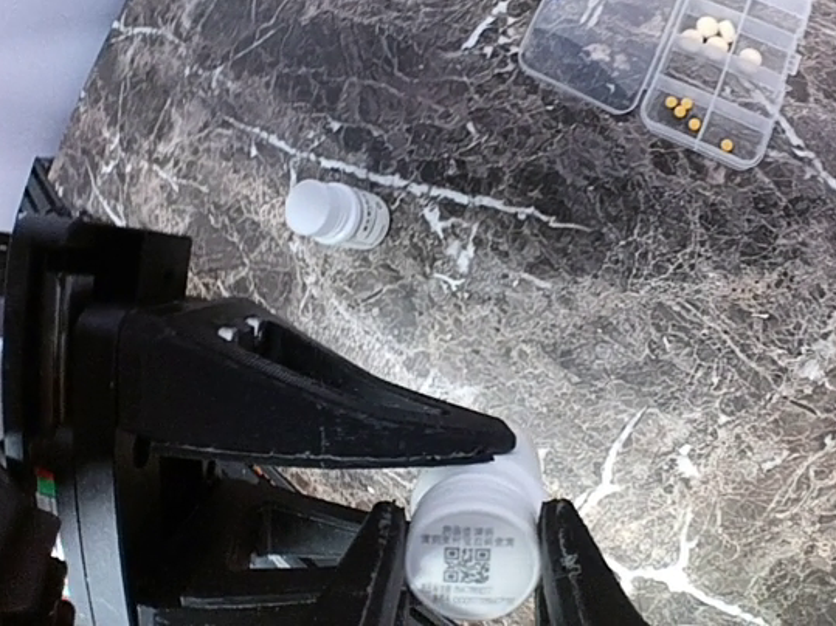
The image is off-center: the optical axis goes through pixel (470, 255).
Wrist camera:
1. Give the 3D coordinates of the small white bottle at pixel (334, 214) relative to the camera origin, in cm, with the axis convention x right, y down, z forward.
(-6.8, -2.0, 26.0)
